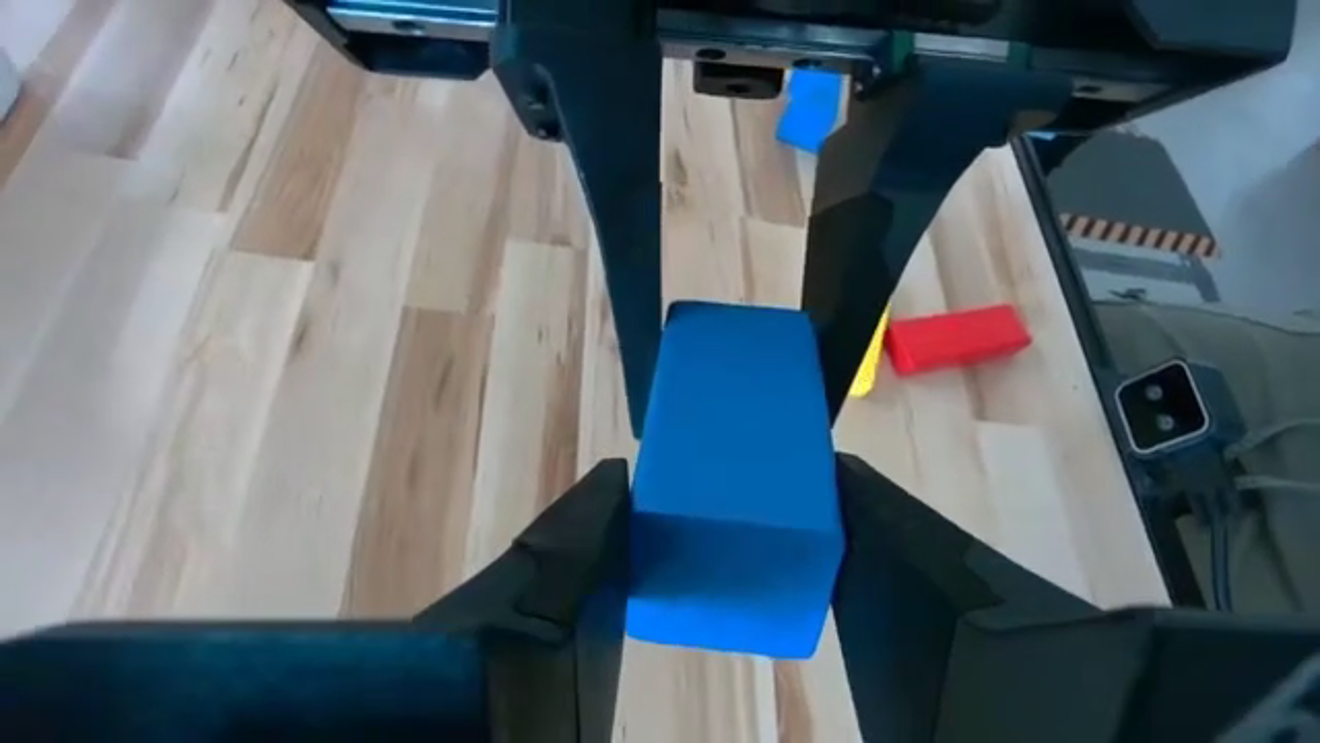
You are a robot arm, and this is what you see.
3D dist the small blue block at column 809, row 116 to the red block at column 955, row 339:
174mm
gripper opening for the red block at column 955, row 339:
30mm
